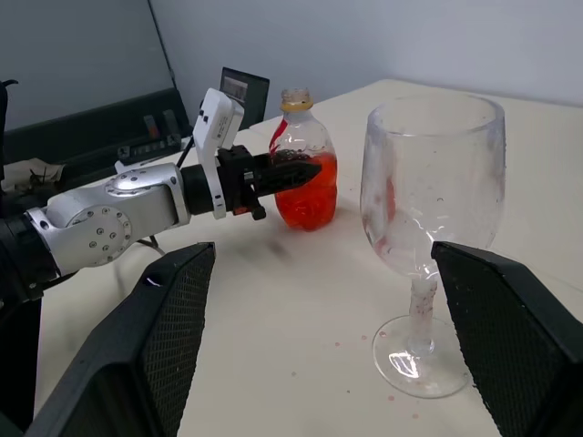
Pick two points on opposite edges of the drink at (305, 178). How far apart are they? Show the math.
Real size ≈ 14.6 cm
Endpoints: (295, 89), (312, 230)
Size in the image = sqrt((312 - 295)^2 + (230 - 89)^2) = 142 px
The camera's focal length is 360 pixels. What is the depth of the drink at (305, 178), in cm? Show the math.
Depth = focal length * real size / size in the image = 360 * 14.6 / 142 = 37.0 cm
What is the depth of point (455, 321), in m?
0.09
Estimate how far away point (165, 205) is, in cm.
32.9
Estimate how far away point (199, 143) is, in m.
0.32
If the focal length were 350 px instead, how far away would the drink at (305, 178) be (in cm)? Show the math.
Depth = focal length * real size / size in the image = 350 * 14.6 / 142 = 36.0 cm
